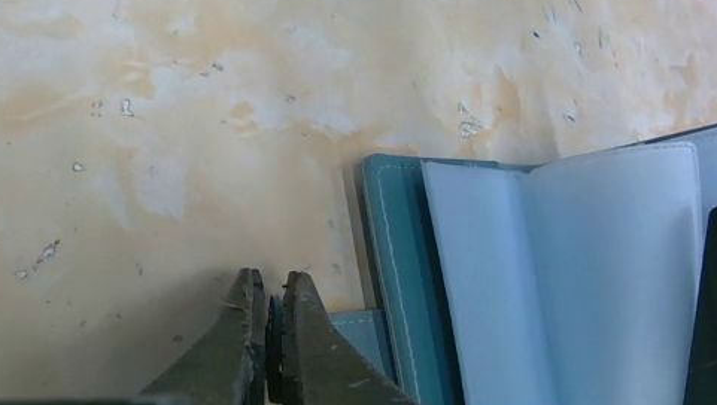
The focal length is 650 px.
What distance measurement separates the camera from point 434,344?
176 millimetres

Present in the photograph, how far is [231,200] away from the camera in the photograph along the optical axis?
6.12 inches

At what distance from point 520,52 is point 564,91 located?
0.083ft

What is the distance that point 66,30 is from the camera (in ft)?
0.457

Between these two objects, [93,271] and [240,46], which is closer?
[93,271]

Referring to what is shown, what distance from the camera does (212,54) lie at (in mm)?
162

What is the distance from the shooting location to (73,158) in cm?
13.3

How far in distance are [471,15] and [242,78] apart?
10.2cm

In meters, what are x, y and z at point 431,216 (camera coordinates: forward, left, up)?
(0.181, -0.019, -0.004)

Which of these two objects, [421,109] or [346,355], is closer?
[346,355]

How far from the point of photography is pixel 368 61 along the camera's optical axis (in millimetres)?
196

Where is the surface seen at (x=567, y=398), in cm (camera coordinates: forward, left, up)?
(19.7, -6.0, -5.8)

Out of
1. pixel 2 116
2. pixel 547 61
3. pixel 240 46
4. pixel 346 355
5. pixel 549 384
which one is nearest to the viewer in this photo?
pixel 346 355

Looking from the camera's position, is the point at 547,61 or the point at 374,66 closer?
the point at 374,66

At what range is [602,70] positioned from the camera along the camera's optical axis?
0.278 meters

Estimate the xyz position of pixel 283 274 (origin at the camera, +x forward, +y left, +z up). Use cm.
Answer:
(15.9, 1.9, -1.8)

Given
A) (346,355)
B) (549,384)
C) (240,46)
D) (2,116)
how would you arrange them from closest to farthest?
1. (346,355)
2. (2,116)
3. (240,46)
4. (549,384)

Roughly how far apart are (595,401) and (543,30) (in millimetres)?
139

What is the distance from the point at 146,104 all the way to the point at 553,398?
0.142 m

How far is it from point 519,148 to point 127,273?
0.146 m

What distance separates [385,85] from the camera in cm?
19.8

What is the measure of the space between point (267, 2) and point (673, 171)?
122mm

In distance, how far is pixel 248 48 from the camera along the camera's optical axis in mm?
170
